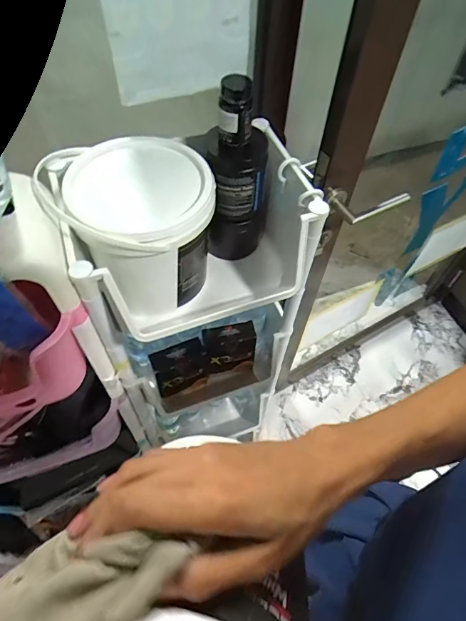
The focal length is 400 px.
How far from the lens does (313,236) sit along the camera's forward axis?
0.57m

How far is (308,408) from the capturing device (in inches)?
69.66

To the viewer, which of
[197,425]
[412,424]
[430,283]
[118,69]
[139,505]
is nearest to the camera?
[139,505]

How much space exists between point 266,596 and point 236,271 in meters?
0.53

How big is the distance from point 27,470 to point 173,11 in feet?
2.74

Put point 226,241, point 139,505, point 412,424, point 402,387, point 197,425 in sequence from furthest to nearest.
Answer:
point 402,387 → point 197,425 → point 226,241 → point 412,424 → point 139,505

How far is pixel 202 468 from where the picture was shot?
24.5 centimetres

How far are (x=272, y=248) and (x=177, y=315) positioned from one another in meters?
0.21

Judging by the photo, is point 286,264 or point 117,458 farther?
point 117,458

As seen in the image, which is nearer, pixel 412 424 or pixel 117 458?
pixel 412 424

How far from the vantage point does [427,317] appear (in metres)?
2.17

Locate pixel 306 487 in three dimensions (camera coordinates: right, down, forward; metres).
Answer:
(0.047, 0.114, 0.259)

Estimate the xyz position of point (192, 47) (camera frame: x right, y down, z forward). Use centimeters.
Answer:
(-6.1, -39.9, 61.1)

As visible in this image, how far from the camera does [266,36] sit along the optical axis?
2.253 ft

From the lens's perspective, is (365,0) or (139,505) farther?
(365,0)

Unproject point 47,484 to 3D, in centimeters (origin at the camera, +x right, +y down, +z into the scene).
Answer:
(-44.2, 41.5, 96.1)

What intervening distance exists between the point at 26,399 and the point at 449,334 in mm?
2090

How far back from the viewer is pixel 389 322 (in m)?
2.12

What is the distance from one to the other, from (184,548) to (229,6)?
2.266ft

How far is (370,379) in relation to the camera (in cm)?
188.0

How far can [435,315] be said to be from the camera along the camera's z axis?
7.169 feet

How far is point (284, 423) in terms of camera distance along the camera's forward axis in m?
1.71

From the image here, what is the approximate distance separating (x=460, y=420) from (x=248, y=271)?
449 mm
